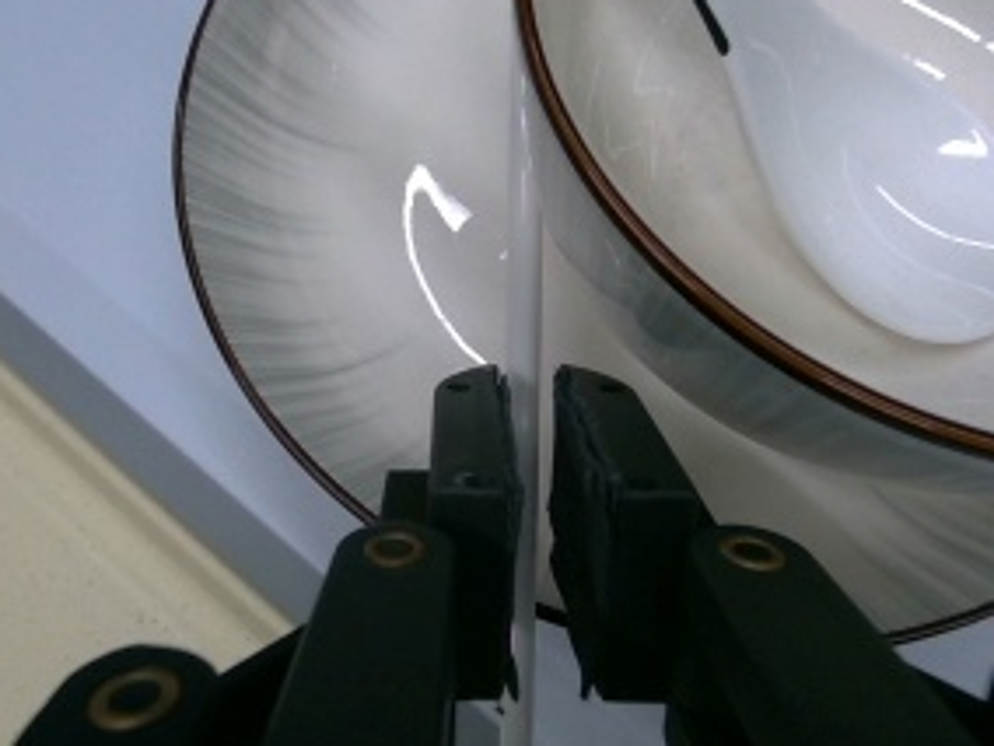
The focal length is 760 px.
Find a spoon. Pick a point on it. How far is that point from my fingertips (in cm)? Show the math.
Where the fingertips would meet: at (510, 429), depth ≈ 11.2 cm
Spoon: at (897, 187), depth ≈ 14.8 cm
Ahead = object depth − fingertip depth = 14.8 − 11.2 = 3.6 cm
Right of the fingertips ≈ 7.9 cm
Down from the fingertips ≈ -4.5 cm
Straight-line distance = √(ahead² + right² + down²) = √(3.6² + 7.9² + (-4.5)²) = 9.8 cm
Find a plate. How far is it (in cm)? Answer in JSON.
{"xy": [351, 75], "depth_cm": 15.7}
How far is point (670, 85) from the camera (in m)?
0.156
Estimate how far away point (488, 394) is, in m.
0.098
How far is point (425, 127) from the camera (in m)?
0.157
